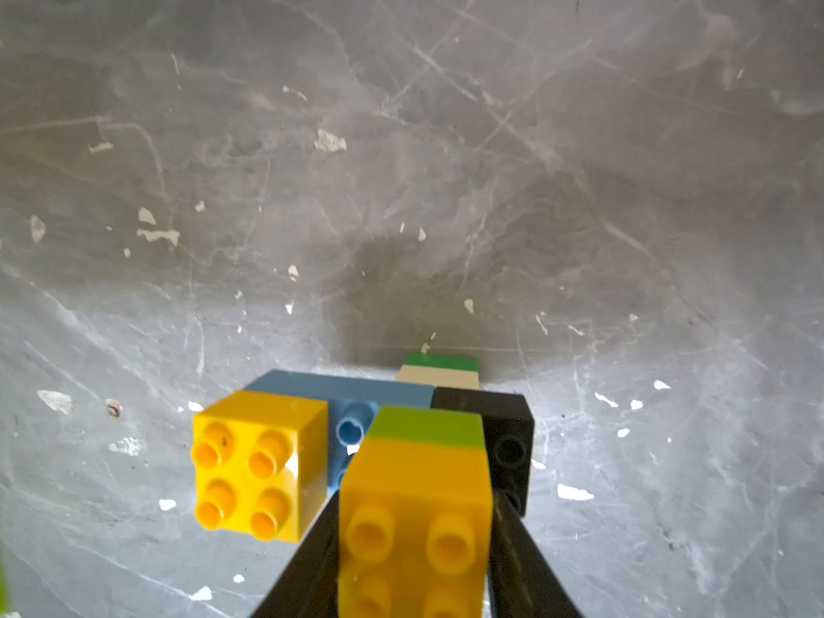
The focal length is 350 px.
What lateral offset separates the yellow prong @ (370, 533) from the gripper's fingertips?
left: 0.9 centimeters
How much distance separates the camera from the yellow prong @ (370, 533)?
7.1 centimeters
